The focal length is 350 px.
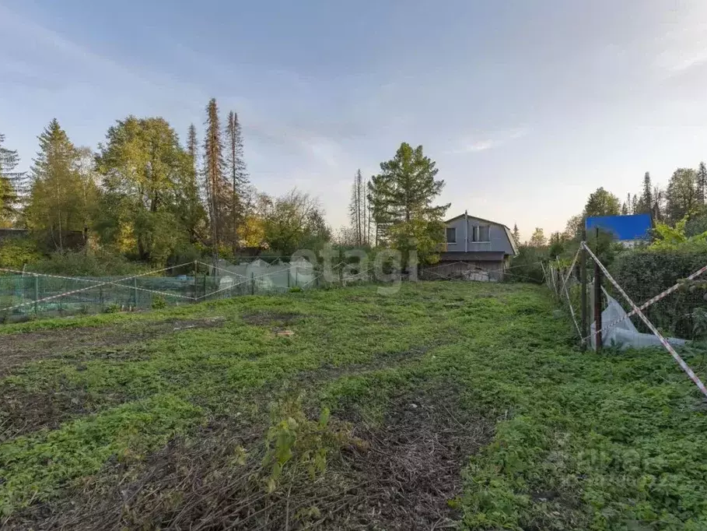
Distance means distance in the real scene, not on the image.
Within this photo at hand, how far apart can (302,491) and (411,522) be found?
66cm

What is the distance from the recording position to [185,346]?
631 cm

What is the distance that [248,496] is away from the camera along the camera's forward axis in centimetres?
202

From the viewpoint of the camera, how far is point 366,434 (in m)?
3.08

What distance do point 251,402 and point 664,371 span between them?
176 inches

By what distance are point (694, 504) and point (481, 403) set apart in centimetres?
184

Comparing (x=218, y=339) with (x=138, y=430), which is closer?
(x=138, y=430)

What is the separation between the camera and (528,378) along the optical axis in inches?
168

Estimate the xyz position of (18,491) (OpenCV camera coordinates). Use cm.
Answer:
(-222, 150, 236)

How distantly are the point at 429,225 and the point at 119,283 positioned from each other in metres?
17.2

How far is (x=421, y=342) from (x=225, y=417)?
157 inches

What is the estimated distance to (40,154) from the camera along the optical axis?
25.6m

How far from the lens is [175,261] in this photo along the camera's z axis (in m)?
22.5

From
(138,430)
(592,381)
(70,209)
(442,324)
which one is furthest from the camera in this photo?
(70,209)

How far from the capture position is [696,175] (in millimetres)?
34338

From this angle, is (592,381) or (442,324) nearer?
(592,381)

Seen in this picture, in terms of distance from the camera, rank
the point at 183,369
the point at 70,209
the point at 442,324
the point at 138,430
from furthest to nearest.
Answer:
the point at 70,209 > the point at 442,324 > the point at 183,369 > the point at 138,430

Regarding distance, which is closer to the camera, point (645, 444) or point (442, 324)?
point (645, 444)

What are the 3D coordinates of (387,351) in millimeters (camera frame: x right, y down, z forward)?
(581, 1460, 6016)

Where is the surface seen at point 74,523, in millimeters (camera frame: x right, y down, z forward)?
(-1579, 1457, 2006)

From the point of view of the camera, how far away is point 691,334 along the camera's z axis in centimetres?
482

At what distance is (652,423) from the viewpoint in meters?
2.83

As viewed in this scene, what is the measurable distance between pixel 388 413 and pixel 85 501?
2444 mm
